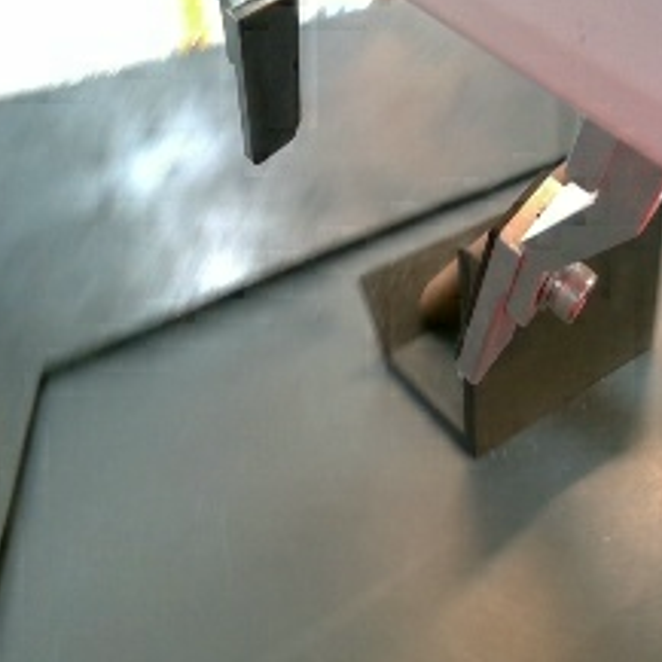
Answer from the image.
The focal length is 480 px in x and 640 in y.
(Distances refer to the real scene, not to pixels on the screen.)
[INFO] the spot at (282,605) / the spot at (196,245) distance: 26cm
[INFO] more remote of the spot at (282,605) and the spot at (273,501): The spot at (273,501)
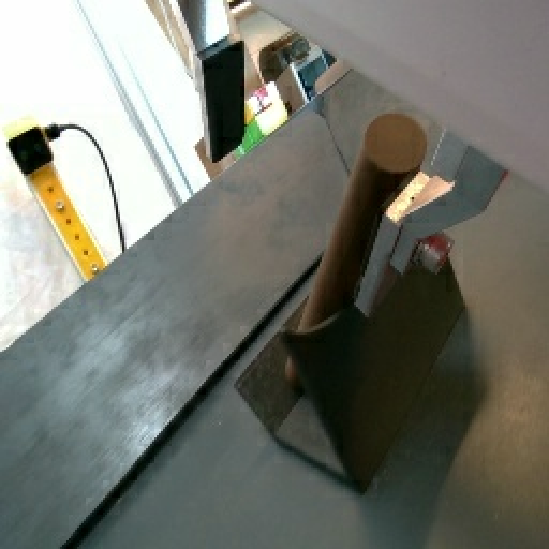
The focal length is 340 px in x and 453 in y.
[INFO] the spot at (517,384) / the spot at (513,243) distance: 11cm
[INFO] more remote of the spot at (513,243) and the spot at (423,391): The spot at (513,243)
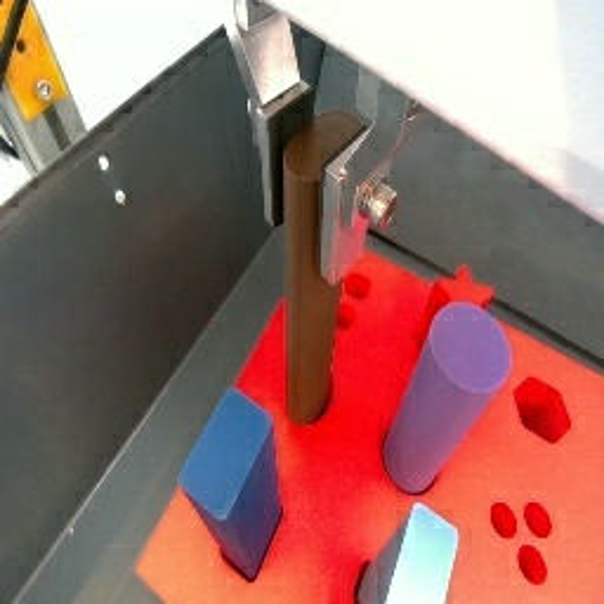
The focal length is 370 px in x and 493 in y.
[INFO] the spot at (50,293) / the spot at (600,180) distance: 26cm
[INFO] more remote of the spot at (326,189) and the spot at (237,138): The spot at (237,138)
